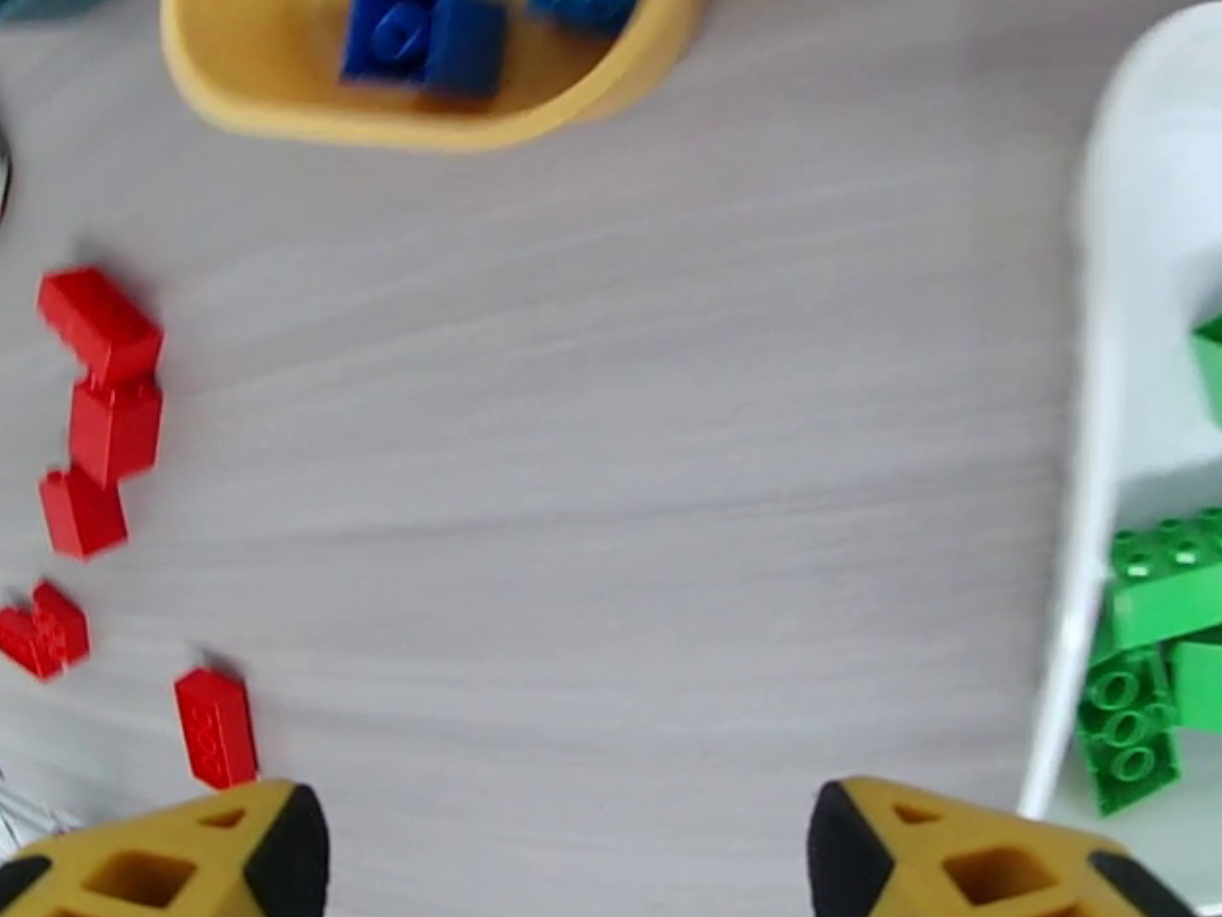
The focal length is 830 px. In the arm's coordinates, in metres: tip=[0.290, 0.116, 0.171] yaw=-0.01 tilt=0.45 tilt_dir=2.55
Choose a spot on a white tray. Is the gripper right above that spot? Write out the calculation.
White tray: at (1221, 195)
Spot straight below the gripper: (799, 470)
Error right in the picture ≈ 0.128 m
Error up in the picture ≈ 0.090 m
Picture right, in the arm's axes = (cos(yaw), sin(yaw)) = (cos(-0.01), sin(-0.01)) = (1.000, -0.010)
Picture up, in the arm's axes = (-sin(yaw), cos(yaw)) = (0.010, 1.000)
Move = error right × picture right + error up × picture up = 0.128 × (1.000, -0.010) + 0.090 × (0.010, 1.000) = (0.129, 0.089) m
Target = tip + move = (0.290, 0.116) + (0.129, 0.089) = (0.419, 0.205) m
Distance to move = √(0.129² + 0.089²) = 0.157 m
Lined up (within 0.02 m)? 0.157 ≥ 0.02, so no
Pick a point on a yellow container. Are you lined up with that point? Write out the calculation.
Yellow container: at (255, 4)
Spot straight below the gripper: (799, 470)
Error right in the picture ≈ -0.169 m
Error up in the picture ≈ 0.152 m
Picture right, in the arm's axes = (cos(yaw), sin(yaw)) = (cos(-0.01), sin(-0.01)) = (1.000, -0.010)
Picture up, in the arm's axes = (-sin(yaw), cos(yaw)) = (0.010, 1.000)
Move = error right × picture right + error up × picture up = -0.169 × (1.000, -0.010) + 0.152 × (0.010, 1.000) = (-0.167, 0.154) m
Target = tip + move = (0.290, 0.116) + (-0.167, 0.154) = (0.123, 0.270) m
Distance to move = √((-0.167)² + 0.154²) = 0.227 m
Lined up (within 0.02 m)? 0.227 ≥ 0.02, so no
